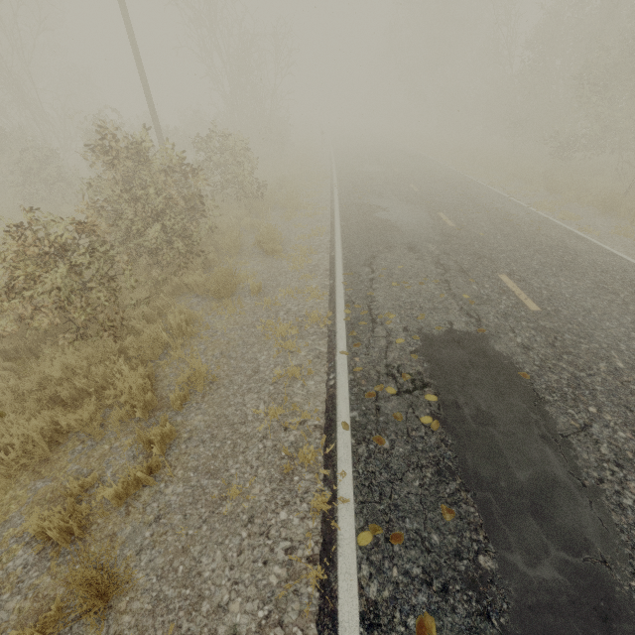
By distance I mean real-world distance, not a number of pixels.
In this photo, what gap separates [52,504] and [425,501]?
4.07 metres

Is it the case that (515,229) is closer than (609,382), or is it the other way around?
(609,382)

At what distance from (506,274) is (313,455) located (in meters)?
6.07

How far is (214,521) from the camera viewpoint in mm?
3324

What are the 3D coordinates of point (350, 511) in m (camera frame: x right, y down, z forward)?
(0.34, 1.96, 3.21)

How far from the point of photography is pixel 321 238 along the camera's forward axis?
33.6 ft

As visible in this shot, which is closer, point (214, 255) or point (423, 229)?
point (214, 255)

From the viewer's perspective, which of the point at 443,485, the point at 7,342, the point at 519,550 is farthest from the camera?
the point at 7,342

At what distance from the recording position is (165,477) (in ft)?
12.3

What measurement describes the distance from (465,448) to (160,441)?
368 centimetres

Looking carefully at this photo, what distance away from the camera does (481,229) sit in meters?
9.72

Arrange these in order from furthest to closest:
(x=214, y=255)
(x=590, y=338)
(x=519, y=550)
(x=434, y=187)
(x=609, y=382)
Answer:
(x=434, y=187), (x=214, y=255), (x=590, y=338), (x=609, y=382), (x=519, y=550)

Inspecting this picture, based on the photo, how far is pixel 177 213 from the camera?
318 inches

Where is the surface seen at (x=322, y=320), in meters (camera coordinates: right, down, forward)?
(0.11, 0.07, 6.28)

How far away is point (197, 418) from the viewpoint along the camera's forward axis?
445 cm

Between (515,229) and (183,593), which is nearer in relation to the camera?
(183,593)

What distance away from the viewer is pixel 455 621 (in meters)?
2.47

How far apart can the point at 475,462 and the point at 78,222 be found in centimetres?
696

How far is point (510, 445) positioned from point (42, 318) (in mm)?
7282

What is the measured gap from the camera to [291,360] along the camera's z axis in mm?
5387
